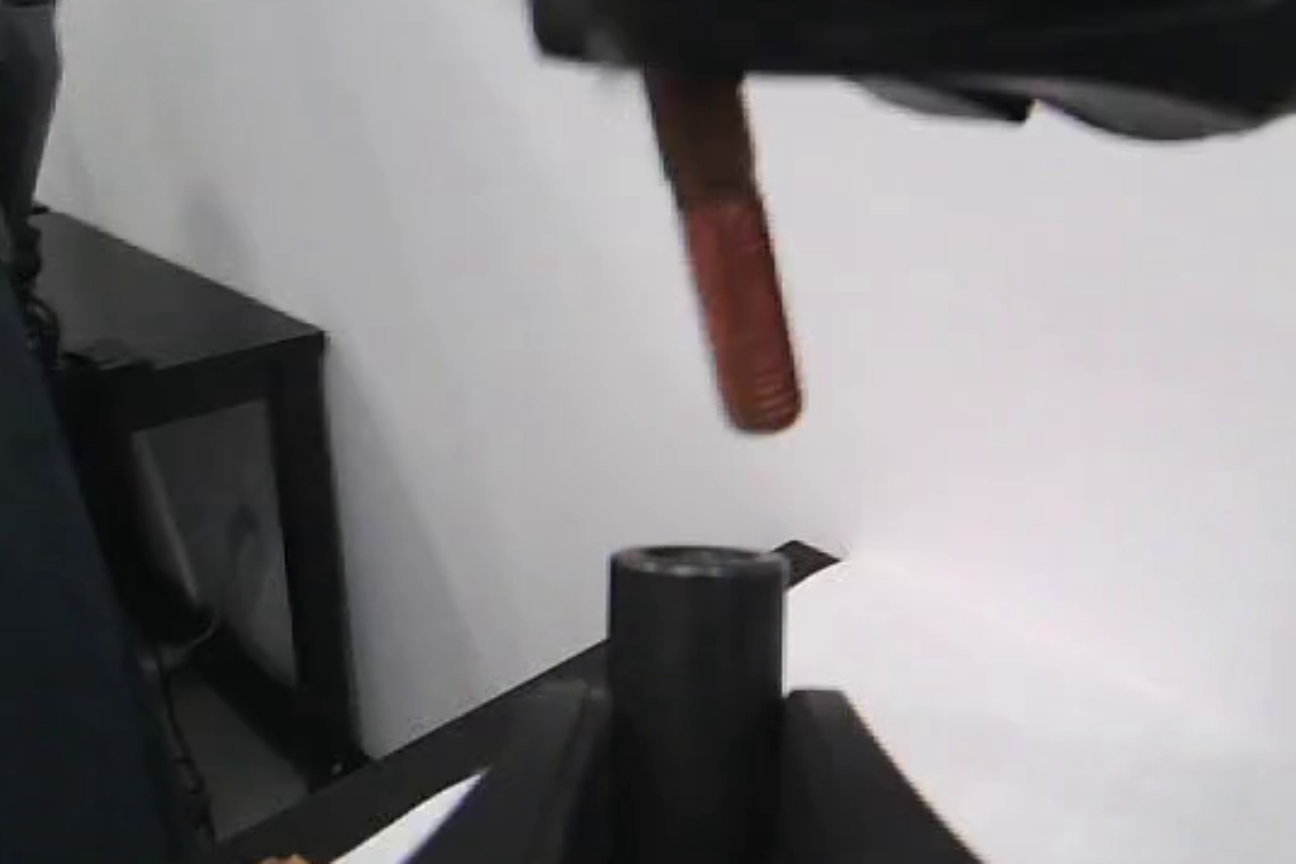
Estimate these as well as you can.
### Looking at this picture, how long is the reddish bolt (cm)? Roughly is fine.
Roughly 4 cm

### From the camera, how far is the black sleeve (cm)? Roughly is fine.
Roughly 11 cm

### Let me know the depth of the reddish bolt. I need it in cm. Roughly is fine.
Roughly 12 cm

